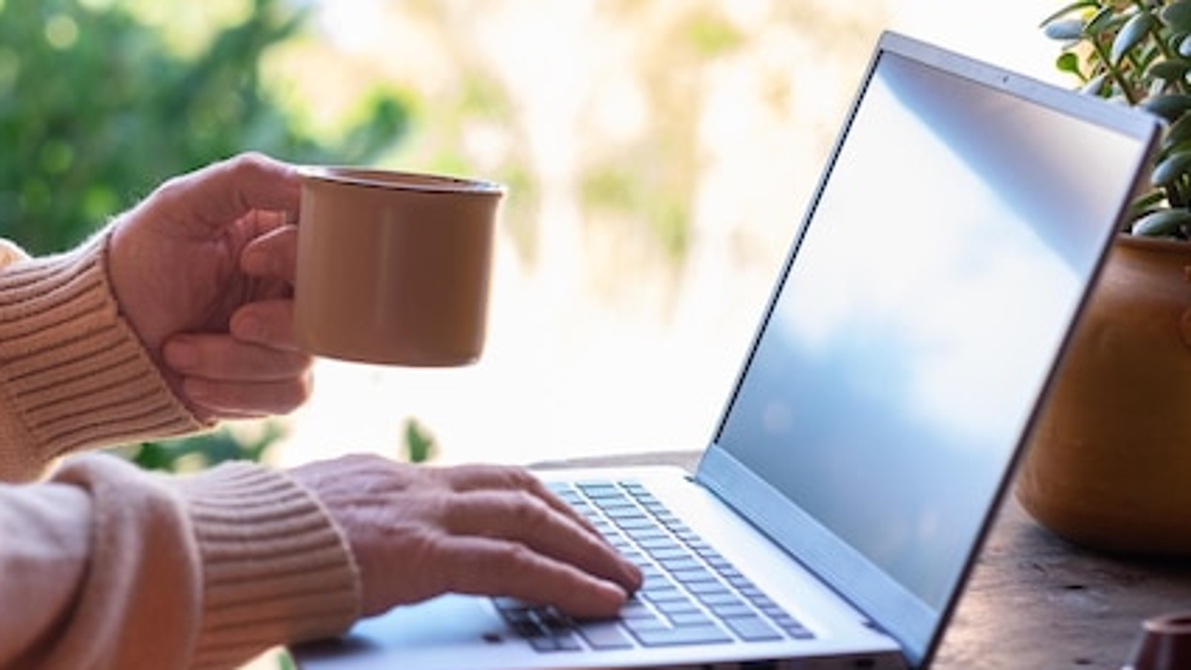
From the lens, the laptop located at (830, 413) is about 1.52 m away.
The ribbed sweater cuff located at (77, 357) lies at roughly 1.68 m from the camera.
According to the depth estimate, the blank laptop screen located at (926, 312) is 1.45 m from the camera.
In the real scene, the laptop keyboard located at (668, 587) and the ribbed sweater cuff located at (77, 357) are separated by 0.37 m, point to point.
